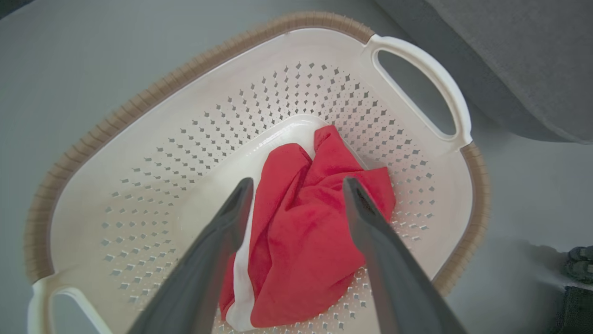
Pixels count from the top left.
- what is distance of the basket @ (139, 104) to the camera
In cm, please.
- 15.7 centimetres
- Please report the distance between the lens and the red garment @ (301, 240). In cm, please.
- 21.4 centimetres
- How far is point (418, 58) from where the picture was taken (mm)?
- 160 millimetres
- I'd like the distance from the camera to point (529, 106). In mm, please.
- 229 millimetres
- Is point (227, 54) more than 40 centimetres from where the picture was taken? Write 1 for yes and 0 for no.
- 0
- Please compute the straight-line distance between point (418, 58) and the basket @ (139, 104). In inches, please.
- 8.1 inches
